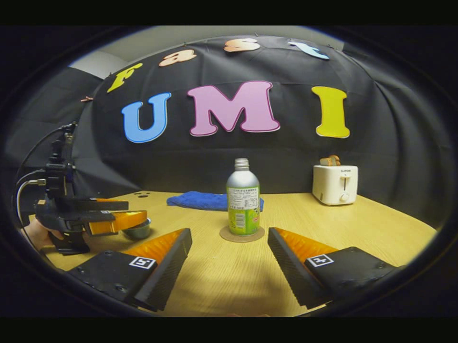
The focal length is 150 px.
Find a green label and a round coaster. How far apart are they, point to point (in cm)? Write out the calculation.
Green label: at (243, 196), depth ≈ 26.1 cm
Round coaster: at (228, 236), depth ≈ 28.9 cm
Gap in the image plane ≈ 10.3 cm
Depth gap = 28.9 - 26.1 = 2.8 cm
Distance = √(gap in the image plane² + depth gap²) = √(10.3² + 2.8²) = 10.7 cm
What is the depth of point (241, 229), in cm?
27.7
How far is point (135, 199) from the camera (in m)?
0.61
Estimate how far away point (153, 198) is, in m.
0.64
